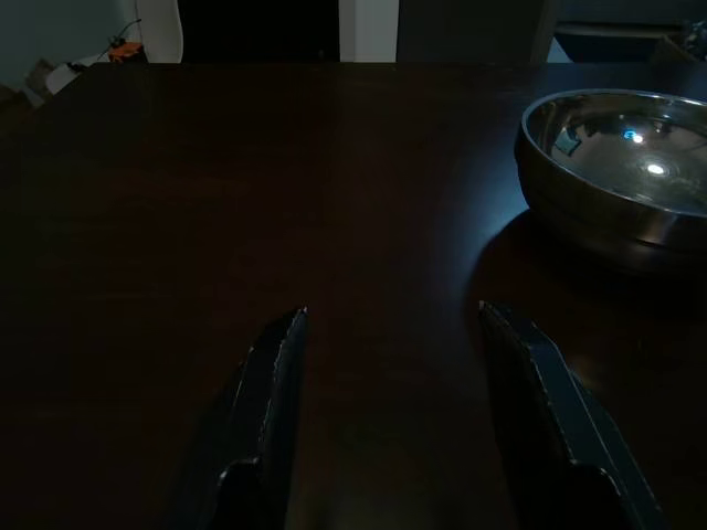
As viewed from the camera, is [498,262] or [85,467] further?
[498,262]

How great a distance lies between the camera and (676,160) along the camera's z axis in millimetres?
296

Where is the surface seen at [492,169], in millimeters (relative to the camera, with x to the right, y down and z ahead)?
(111, -76, 363)

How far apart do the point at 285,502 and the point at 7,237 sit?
317 millimetres

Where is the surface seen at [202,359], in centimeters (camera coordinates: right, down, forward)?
(-7.8, 4.9, 22.6)

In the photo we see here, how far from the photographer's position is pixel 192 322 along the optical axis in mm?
243

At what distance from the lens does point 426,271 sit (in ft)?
0.910

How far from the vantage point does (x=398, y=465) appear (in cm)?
18.8

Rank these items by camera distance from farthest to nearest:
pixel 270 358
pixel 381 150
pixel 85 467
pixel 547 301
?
1. pixel 381 150
2. pixel 547 301
3. pixel 85 467
4. pixel 270 358

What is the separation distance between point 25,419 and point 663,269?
0.325 metres

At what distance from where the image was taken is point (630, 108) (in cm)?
30.9

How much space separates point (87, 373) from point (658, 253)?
0.970 feet

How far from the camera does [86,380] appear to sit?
8.50 inches

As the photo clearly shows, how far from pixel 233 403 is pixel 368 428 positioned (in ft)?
0.457

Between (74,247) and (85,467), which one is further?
(74,247)

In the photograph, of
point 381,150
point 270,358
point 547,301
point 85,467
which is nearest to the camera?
point 270,358

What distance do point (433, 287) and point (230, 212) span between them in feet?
0.499

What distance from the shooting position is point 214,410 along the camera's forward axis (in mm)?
72

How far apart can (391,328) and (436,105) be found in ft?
0.982

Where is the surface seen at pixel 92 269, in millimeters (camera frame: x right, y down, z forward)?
(-163, 5, 273)

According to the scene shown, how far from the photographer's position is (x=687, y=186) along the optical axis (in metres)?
0.288

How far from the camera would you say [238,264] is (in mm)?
277

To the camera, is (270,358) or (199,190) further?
(199,190)
